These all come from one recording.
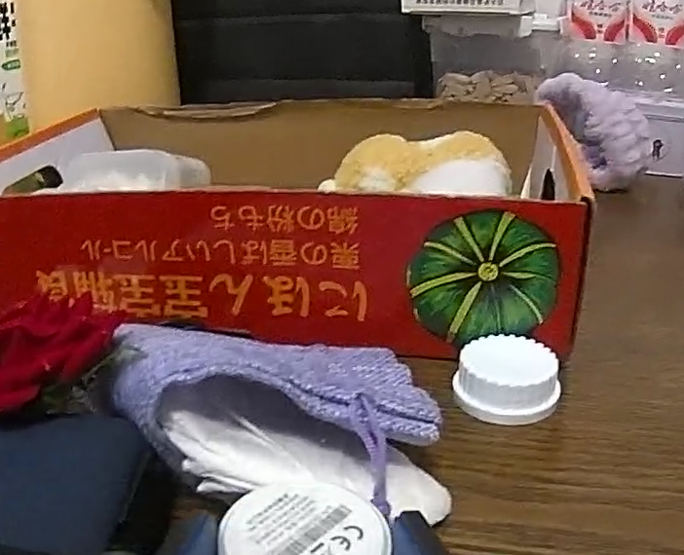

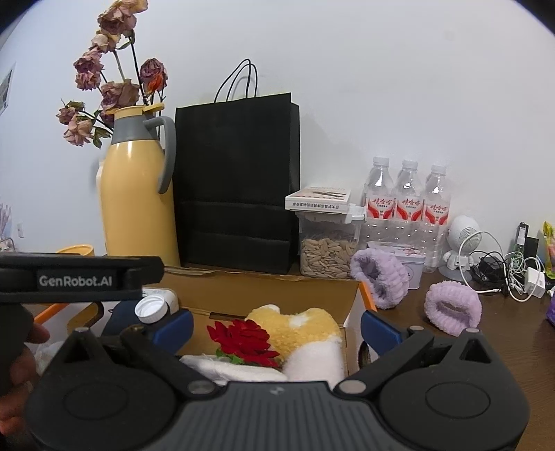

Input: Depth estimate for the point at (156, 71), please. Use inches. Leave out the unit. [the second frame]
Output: 14
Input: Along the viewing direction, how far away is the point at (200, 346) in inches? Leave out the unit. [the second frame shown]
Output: 11
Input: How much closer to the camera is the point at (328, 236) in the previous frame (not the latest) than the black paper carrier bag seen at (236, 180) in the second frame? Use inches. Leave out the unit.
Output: 7
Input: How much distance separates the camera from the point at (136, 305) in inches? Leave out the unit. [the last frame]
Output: 9
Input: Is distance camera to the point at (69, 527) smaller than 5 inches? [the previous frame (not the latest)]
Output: No.
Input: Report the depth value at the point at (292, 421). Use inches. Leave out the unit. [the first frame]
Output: 8
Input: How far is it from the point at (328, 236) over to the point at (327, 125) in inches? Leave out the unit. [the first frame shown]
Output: 9
